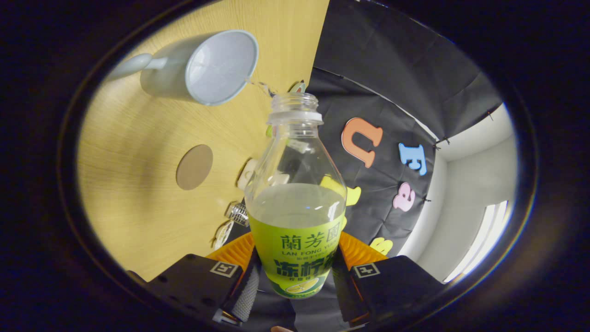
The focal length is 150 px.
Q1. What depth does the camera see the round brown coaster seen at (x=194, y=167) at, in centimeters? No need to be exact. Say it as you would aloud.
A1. thirty centimetres

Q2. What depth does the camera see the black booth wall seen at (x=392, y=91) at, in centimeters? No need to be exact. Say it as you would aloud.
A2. seventy-nine centimetres

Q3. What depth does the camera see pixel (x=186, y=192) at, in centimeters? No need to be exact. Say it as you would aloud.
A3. thirty centimetres

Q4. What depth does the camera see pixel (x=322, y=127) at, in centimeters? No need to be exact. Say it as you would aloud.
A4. eighty-four centimetres

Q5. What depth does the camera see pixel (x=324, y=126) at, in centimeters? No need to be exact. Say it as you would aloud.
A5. eighty-four centimetres

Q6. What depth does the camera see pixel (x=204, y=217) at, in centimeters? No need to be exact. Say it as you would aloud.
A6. forty-seven centimetres

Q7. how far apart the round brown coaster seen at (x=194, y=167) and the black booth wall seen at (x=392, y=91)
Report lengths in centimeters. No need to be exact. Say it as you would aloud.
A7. one hundred twenty-six centimetres

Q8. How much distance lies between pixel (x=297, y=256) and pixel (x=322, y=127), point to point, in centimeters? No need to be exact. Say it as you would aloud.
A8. eighty-five centimetres

